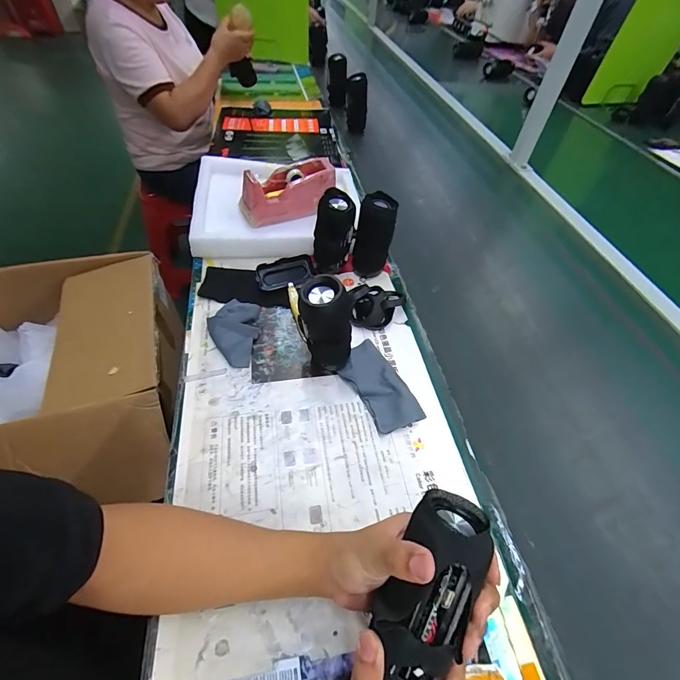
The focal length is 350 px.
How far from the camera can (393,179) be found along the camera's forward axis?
1.03 meters

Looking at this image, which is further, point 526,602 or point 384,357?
point 384,357

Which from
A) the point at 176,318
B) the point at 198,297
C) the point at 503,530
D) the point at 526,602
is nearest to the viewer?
the point at 526,602

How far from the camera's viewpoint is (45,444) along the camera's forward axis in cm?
50.8

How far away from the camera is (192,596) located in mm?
332

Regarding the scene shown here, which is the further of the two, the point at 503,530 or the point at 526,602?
the point at 503,530

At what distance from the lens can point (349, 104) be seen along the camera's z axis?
1153 millimetres

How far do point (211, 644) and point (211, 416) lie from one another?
0.812 ft

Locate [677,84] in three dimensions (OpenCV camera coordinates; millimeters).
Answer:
(1316, -996, 1367)

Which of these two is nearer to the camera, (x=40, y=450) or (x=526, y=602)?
(x=526, y=602)

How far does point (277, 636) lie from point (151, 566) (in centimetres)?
14.2

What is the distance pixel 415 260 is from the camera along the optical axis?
80.4 cm

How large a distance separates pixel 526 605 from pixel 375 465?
213 millimetres

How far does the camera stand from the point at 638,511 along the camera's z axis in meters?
0.46

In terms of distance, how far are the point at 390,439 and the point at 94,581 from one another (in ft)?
1.14

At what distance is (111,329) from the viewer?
90.0 centimetres

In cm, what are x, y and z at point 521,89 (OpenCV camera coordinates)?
(106.3, -146.7, 205.7)

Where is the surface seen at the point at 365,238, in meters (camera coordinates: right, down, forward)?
(0.048, -0.190, 0.654)

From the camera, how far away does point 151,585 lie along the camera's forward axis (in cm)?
32.6

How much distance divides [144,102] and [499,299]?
3.873ft

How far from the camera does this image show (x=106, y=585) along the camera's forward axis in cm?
31.7

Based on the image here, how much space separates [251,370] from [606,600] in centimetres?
52.2

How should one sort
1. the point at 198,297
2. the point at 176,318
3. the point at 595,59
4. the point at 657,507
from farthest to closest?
the point at 595,59 → the point at 176,318 → the point at 198,297 → the point at 657,507
